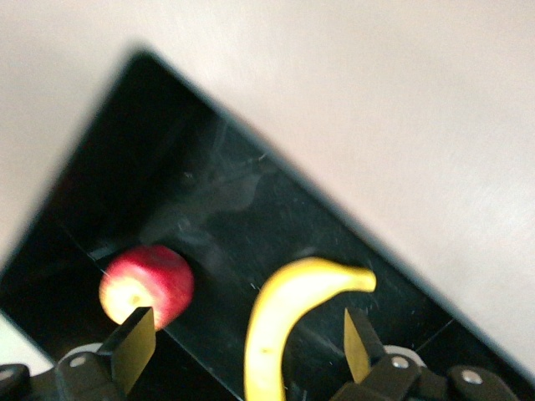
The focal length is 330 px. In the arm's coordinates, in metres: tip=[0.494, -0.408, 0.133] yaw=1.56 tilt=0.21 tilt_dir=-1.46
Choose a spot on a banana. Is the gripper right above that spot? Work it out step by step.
Banana: pixel (307, 281)
Spot straight below the gripper: (290, 253)
Gap right in the image ≈ 0.019 m
Gap up in the image ≈ -0.014 m
Image right, in the arm's axes = (cos(yaw), sin(yaw)) = (cos(1.56), sin(1.56)) = (0.011, 1.000)
Image up, in the arm's axes = (-sin(yaw), cos(yaw)) = (-1.000, 0.011)
Move = gap right × image right + gap up × image up = 0.019 × (0.011, 1.000) + (-0.014) × (-1.000, 0.011) = (0.014, 0.019) m
Goal = tip + move = (0.494, -0.408) + (0.014, 0.019) = (0.508, -0.389) m
Distance to move = √(0.014² + 0.019²) = 0.024 m
Lined up (within 0.02 m)? 0.024 ≥ 0.02, so no
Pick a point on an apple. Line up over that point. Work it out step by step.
Apple: pixel (147, 276)
Spot straight below the gripper: (290, 253)
Gap right in the image ≈ -0.111 m
Gap up in the image ≈ -0.008 m
Image right, in the arm's axes = (cos(yaw), sin(yaw)) = (cos(1.56), sin(1.56)) = (0.011, 1.000)
Image up, in the arm's axes = (-sin(yaw), cos(yaw)) = (-1.000, 0.011)
Move = gap right × image right + gap up × image up = -0.111 × (0.011, 1.000) + (-0.008) × (-1.000, 0.011) = (0.007, -0.111) m
Goal = tip + move = (0.494, -0.408) + (0.007, -0.111) = (0.501, -0.519) m
Distance to move = √(0.007² + (-0.111)²) = 0.111 m
Lined up before moving (within 0.02 m)? 0.111 ≥ 0.02, so no
